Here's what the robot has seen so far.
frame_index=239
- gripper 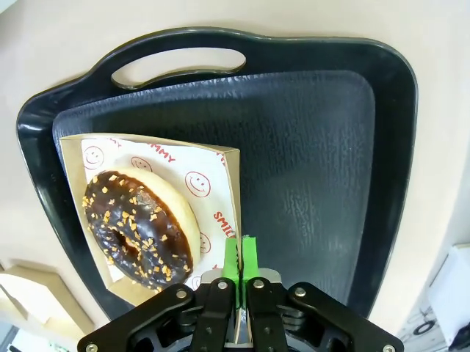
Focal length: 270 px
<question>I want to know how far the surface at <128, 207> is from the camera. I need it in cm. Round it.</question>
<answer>Around 14 centimetres</answer>
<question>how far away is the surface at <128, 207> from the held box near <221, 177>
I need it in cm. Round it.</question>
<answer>Around 5 centimetres</answer>
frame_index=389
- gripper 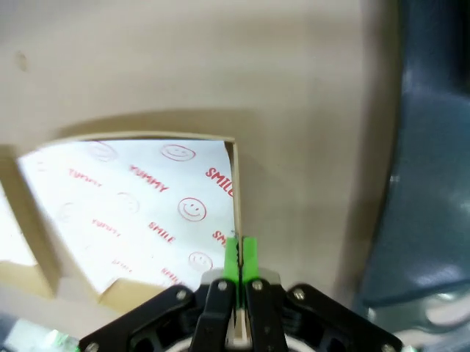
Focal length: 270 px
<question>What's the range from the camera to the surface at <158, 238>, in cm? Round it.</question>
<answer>Around 18 centimetres</answer>
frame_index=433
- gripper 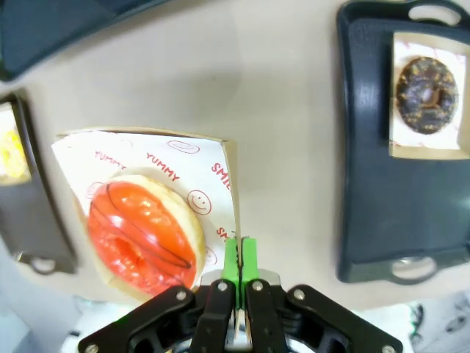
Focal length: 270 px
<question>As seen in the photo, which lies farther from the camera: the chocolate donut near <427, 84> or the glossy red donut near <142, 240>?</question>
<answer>The chocolate donut</answer>
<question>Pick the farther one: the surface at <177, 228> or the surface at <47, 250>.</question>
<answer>The surface at <47, 250></answer>
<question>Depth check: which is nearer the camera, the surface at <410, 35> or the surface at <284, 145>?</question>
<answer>The surface at <410, 35></answer>
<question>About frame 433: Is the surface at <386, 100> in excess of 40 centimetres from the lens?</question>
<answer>No</answer>
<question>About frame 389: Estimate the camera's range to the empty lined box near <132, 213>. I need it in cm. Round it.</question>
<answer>Around 17 centimetres</answer>
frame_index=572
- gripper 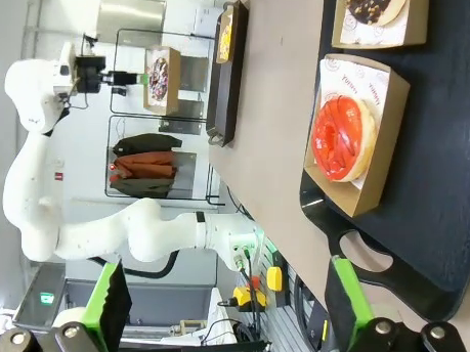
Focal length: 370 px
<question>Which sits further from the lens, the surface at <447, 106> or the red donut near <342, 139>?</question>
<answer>The red donut near <342, 139></answer>
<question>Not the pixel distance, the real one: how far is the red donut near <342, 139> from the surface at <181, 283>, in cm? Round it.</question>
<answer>Around 464 centimetres</answer>
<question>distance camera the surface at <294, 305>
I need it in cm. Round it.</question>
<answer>Around 85 centimetres</answer>
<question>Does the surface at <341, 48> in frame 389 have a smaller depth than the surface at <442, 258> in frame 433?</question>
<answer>Yes</answer>
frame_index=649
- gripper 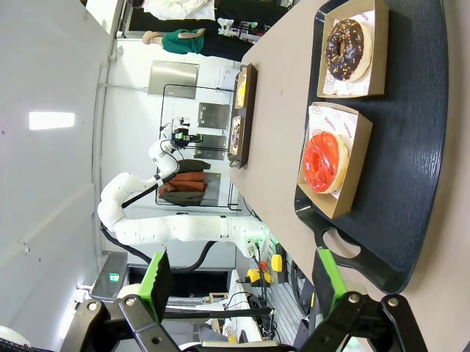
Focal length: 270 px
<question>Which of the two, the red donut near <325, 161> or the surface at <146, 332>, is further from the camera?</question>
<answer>The red donut near <325, 161></answer>
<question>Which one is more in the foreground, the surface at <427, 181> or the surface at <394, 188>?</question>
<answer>The surface at <427, 181></answer>
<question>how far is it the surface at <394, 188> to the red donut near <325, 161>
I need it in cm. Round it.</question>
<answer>Around 11 centimetres</answer>
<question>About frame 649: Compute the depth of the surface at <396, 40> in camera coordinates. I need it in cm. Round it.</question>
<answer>Around 25 centimetres</answer>
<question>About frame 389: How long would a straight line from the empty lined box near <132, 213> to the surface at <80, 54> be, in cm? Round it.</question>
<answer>Around 11 centimetres</answer>
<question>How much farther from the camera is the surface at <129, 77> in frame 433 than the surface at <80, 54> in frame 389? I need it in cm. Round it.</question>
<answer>19 centimetres</answer>
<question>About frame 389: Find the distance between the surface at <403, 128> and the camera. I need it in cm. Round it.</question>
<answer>Around 13 centimetres</answer>
